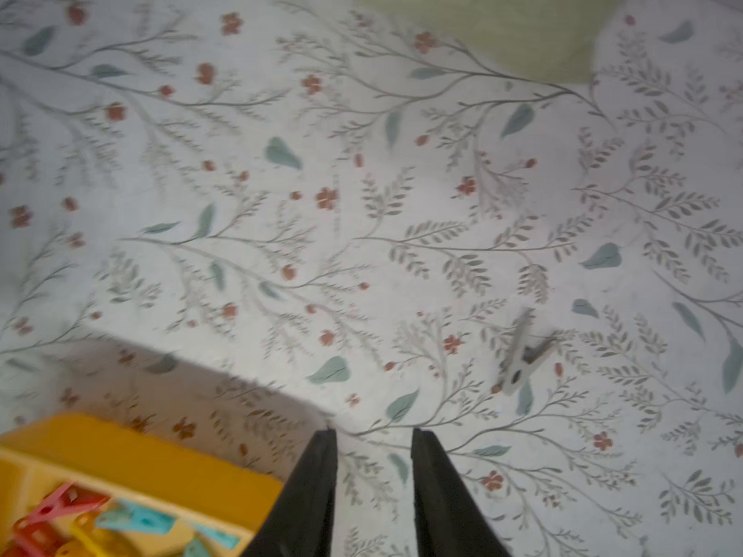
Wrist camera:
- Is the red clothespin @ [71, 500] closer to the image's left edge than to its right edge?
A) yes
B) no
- A)
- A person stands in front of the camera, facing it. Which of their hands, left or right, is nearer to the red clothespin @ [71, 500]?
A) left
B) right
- B)
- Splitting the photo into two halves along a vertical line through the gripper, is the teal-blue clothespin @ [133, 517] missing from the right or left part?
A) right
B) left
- A)
